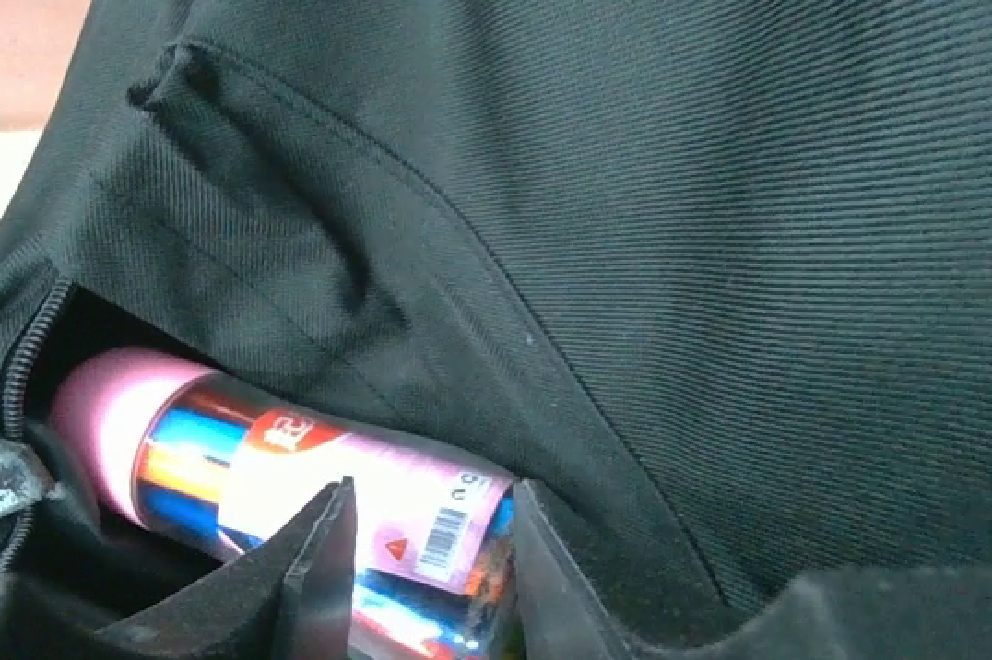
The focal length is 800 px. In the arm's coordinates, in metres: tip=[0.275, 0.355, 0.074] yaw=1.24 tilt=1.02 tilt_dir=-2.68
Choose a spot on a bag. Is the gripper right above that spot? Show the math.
Bag: at (653, 166)
Where the gripper would land: (434, 494)
Error right in the image ~ 0.025 m
Error up in the image ~ 0.059 m
Image right, in the arm's axes = (cos(yaw), sin(yaw)) = (cos(1.24), sin(1.24)) = (0.325, 0.946)
Image up, in the arm's axes = (-sin(yaw), cos(yaw)) = (-0.946, 0.325)
Move = error right * image right + error up * image up = 0.025 * (0.325, 0.946) + 0.059 * (-0.946, 0.325) = (-0.048, 0.043) m
New position = tip + move = (0.275, 0.355) + (-0.048, 0.043) = (0.227, 0.398) m
Distance to move = sqrt((-0.048)**2 + 0.043**2) = 0.064 m
Lined up (within 0.02 m)? 0.064 >= 0.02, so no
